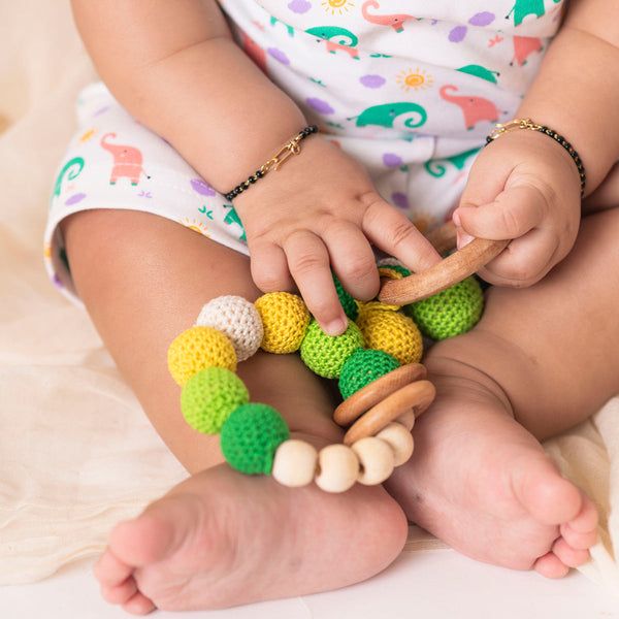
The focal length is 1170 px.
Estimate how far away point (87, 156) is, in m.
0.441
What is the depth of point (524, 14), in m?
0.429
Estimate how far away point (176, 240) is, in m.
0.403
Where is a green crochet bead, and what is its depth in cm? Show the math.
Location: (449, 311)
Edge pixels: (417, 324), (483, 295)
Apparent size = √((483 - 417)² + (324 - 295)²) = 72 px
Physical size ≈ 2.4 cm
Depth = focal length × physical size / apparent size = 1170 × 2.4 / 72 = 39.0 cm
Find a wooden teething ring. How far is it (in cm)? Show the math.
Location: (443, 268)
Edge pixels: (381, 301), (508, 239)
Apparent size = √((508 - 381)² + (301 - 239)²) = 141 px
Physical size ≈ 4.4 cm
Depth = focal length × physical size / apparent size = 1170 × 4.4 / 141 = 36.5 cm
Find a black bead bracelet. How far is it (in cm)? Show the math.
Location: (273, 161)
Edge pixels: (226, 199), (317, 126)
Apparent size = √((317 - 226)² + (199 - 126)²) = 117 px
Physical size ≈ 4.1 cm
Depth = focal length × physical size / apparent size = 1170 × 4.1 / 117 = 41.0 cm
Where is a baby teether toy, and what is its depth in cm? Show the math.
Location: (341, 358)
Edge pixels: (193, 426), (506, 243)
Apparent size = √((506 - 193)² + (426 - 243)²) = 363 px
Physical size ≈ 10.8 cm
Depth = focal length × physical size / apparent size = 1170 × 10.8 / 363 = 34.8 cm
